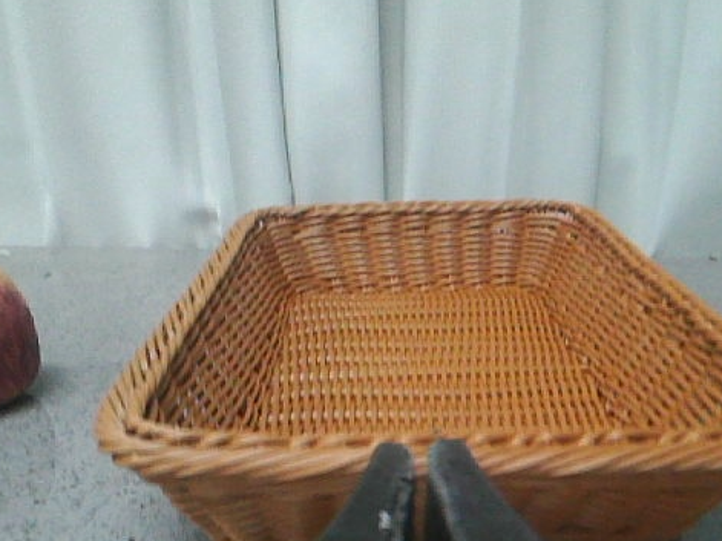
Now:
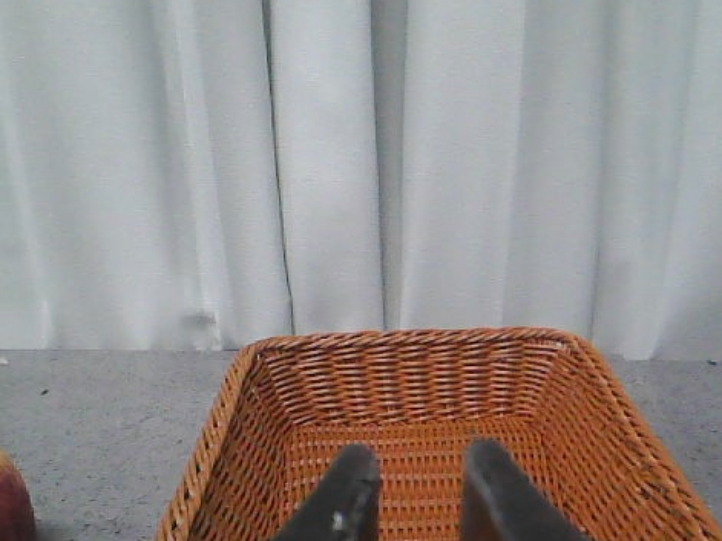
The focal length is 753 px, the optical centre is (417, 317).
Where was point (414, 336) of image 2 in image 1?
[416, 206]
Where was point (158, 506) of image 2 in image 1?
hidden
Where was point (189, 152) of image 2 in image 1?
[190, 39]
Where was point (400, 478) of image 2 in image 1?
[403, 328]
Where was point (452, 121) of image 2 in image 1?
[454, 4]
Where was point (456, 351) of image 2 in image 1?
[458, 222]
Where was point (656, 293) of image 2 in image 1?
[658, 187]
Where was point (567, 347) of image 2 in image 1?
[570, 214]
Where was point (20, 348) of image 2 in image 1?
[23, 246]
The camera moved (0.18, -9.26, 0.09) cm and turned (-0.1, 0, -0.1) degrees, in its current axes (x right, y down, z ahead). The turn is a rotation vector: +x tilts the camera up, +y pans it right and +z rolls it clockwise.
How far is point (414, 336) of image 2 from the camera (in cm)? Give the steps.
Same point in image 1: (416, 206)
Lens distortion: small
With the camera's turn undone = (416, 206) rotated by (0.1, 0, 0.1) degrees = (416, 205)
Disparity in y = 205 - 336 = -131 px
Pixels from centre = 205 - 317 = -112 px
Depth = (focal length · move down - pixels from centre · move ahead) / disparity = (753 · (-9.26) - (-112) · 0.09) / (-131) = (-6972.78 - (-10.08)) / (-131) = -6962.7 / (-131) = 53.2 cm
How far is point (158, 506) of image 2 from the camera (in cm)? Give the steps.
Same point in image 1: hidden, so can't triangulate
Depth ≈ 45.6 cm
